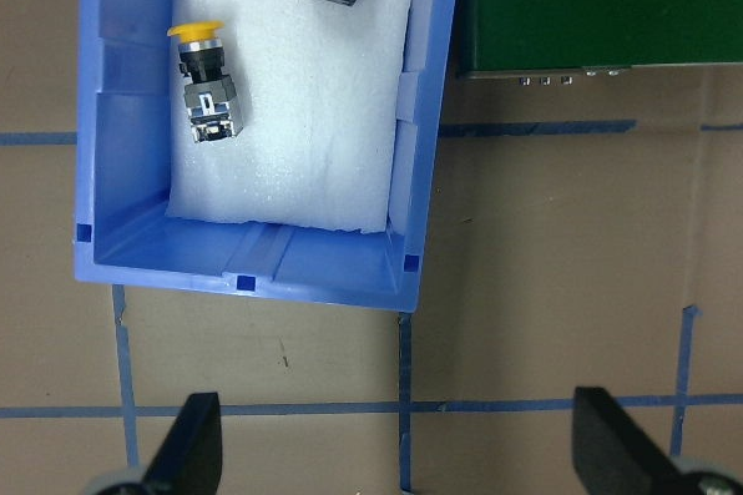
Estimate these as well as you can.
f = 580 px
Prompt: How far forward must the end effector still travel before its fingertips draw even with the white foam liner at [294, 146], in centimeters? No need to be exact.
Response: 28 cm

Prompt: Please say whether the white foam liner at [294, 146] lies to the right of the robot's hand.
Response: no

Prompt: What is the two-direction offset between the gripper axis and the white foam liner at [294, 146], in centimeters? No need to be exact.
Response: left 5 cm and up 6 cm

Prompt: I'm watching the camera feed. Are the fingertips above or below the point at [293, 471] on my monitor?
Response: above

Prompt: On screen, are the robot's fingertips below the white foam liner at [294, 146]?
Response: yes

